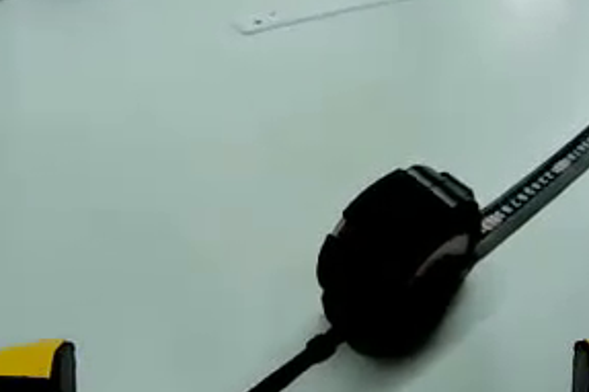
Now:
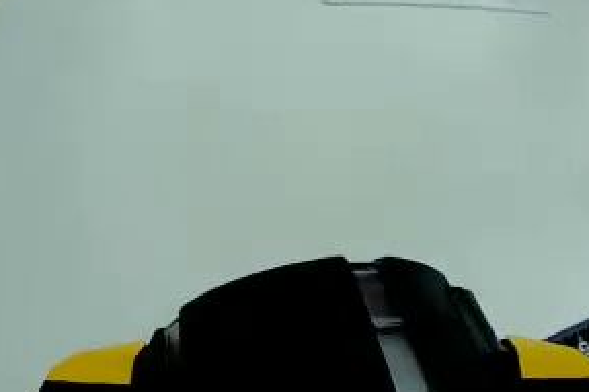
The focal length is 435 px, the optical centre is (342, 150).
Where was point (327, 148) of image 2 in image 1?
[315, 143]
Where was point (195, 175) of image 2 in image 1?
[239, 186]
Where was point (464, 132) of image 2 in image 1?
[396, 108]
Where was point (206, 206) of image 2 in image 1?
[260, 202]
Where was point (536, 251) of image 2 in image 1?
[471, 169]
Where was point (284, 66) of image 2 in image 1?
[249, 93]
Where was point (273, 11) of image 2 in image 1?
[211, 49]
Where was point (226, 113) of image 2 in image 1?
[231, 139]
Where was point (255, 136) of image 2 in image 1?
[262, 149]
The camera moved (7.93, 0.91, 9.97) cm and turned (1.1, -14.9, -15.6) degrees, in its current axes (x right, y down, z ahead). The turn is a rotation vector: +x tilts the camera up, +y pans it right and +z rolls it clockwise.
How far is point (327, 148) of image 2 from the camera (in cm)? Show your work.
Same point in image 1: (315, 143)
Lens distortion: small
With the camera's turn undone = (315, 143) rotated by (-1.1, 14.9, 15.6) degrees = (430, 160)
Shift in x = 430 - 327 = 103 px
Pixels from centre = 430 - 342 = 88 px
Depth = (focal length * move right - pixels from centre * move ahead) / shift = (435 * 7.93 - 88 * 9.97) / 103 = (3449.55 - 877.36) / 103 = 2572.19 / 103 = 25.0 cm
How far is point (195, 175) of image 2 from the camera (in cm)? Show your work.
Same point in image 1: (239, 186)
Lens distortion: small
With the camera's turn undone = (239, 186) rotated by (-1.1, 14.9, 15.6) degrees = (346, 180)
Shift in x = 346 - 195 = 151 px
Pixels from centre = 346 - 342 = 4 px
Depth = (focal length * move right - pixels from centre * move ahead) / shift = (435 * 7.93 - 4 * 9.97) / 151 = (3449.55 - 39.88) / 151 = 3409.67 / 151 = 22.6 cm
